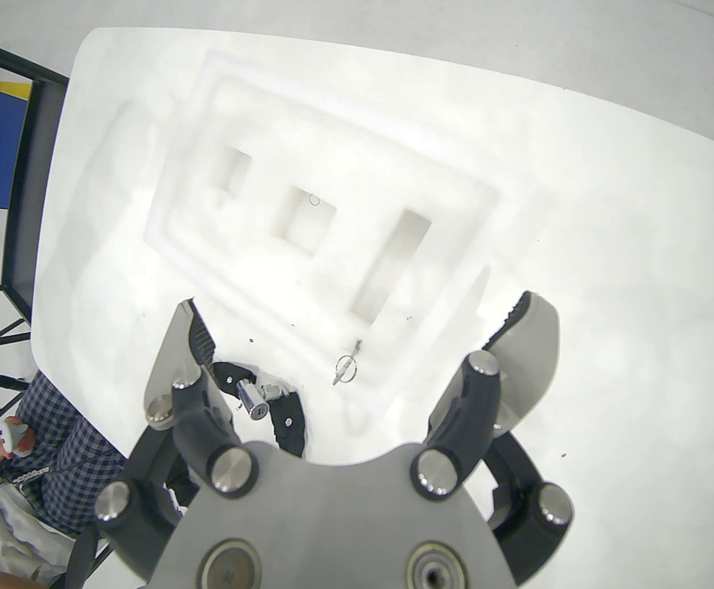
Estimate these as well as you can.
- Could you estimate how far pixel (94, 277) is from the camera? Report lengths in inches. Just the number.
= 14.2
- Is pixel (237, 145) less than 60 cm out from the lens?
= Yep.
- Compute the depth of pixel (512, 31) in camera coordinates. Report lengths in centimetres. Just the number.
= 67.1
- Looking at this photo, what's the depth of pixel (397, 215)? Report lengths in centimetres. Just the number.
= 21.2
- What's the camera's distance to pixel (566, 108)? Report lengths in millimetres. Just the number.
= 190
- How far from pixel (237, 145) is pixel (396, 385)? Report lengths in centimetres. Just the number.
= 27.2
